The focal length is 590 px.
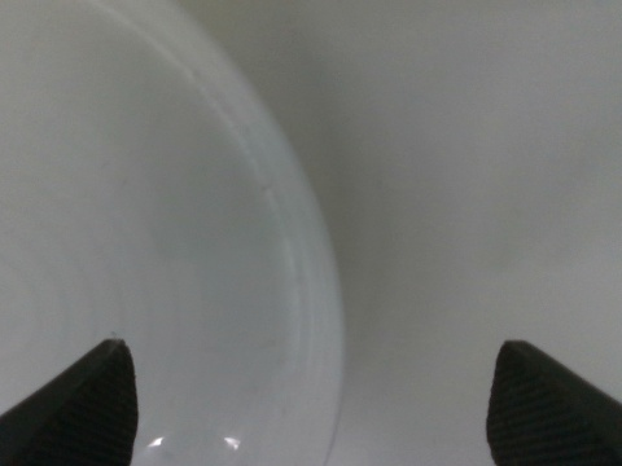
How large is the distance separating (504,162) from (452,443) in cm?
8.1

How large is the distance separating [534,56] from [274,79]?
0.057m

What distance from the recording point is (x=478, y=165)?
139 mm

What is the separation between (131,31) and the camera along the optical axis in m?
0.122

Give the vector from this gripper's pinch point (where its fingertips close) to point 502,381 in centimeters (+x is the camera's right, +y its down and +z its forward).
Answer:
(3.6, -0.3, -0.5)

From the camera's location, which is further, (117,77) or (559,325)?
(559,325)

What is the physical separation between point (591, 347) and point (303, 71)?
0.099 m

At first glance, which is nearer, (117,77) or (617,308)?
(117,77)

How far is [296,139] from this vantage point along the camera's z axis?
0.455ft

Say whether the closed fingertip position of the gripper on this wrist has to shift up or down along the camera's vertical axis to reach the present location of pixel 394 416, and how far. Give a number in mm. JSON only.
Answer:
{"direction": "down", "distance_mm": 20}

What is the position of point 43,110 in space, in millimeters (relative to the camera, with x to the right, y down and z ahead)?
(-58, -27, 125)

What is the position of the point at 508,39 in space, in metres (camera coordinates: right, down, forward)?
(0.043, -0.042, 0.130)

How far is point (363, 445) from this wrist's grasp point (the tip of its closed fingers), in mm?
60

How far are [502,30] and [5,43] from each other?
10.6 cm

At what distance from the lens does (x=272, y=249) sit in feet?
0.459

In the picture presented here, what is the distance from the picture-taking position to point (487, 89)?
0.133 meters

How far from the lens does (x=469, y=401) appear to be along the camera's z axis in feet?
0.532

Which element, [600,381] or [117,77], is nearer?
[117,77]

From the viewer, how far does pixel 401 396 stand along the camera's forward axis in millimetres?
163

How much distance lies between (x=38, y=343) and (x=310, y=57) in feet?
0.319

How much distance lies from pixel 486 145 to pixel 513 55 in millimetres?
20

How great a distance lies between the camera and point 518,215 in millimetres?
143

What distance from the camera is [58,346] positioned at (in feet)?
0.476

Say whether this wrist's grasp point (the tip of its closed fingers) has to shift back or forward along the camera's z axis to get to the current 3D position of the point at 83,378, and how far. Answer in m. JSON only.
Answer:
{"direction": "back", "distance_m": 0.023}

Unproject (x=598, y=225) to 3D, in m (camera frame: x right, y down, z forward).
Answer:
(0.067, -0.002, 0.143)
